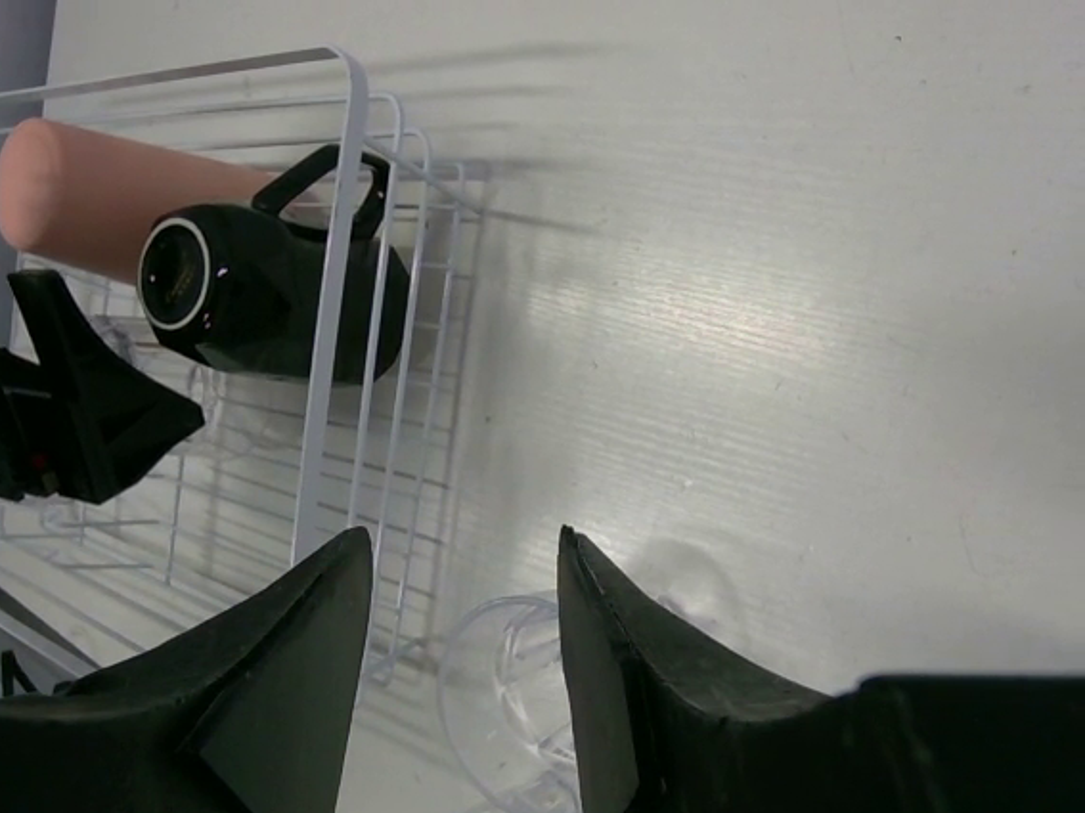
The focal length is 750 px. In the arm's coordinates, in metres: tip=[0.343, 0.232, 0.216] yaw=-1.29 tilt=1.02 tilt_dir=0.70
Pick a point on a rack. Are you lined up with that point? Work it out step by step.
Rack: pixel (180, 553)
Going straight down, the gripper lands at: (748, 503)
Offset right in the picture ≈ -0.392 m
Offset up in the picture ≈ -0.046 m
Picture right, in the arm's axes = (cos(yaw), sin(yaw)) = (cos(-1.29), sin(-1.29)) = (0.277, -0.961)
Picture up, in the arm's axes = (-sin(yaw), cos(yaw)) = (0.961, 0.277)
Move = offset right × picture right + offset up × picture up = -0.392 × (0.277, -0.961) + (-0.046) × (0.961, 0.277) = (-0.153, 0.364) m
Target = tip + move = (0.343, 0.232) + (-0.153, 0.364) = (0.190, 0.596) m
Distance to move = √((-0.153)² + 0.364²) = 0.395 m
Lined up (within 0.02 m)? 0.395 ≥ 0.02, so no
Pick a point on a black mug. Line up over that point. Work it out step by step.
Black mug: pixel (228, 278)
Going straight down, the gripper lands at: (748, 503)
Offset right in the picture ≈ -0.169 m
Offset up in the picture ≈ 0.092 m
Picture right, in the arm's axes = (cos(yaw), sin(yaw)) = (cos(-1.29), sin(-1.29)) = (0.277, -0.961)
Picture up, in the arm's axes = (-sin(yaw), cos(yaw)) = (0.961, 0.277)
Move = offset right × picture right + offset up × picture up = -0.169 × (0.277, -0.961) + 0.092 × (0.961, 0.277) = (0.042, 0.188) m
Target = tip + move = (0.343, 0.232) + (0.042, 0.188) = (0.385, 0.420) m
Distance to move = √(0.042² + 0.188²) = 0.193 m
Lined up before the move (within 0.02 m)? 0.193 ≥ 0.02, so no
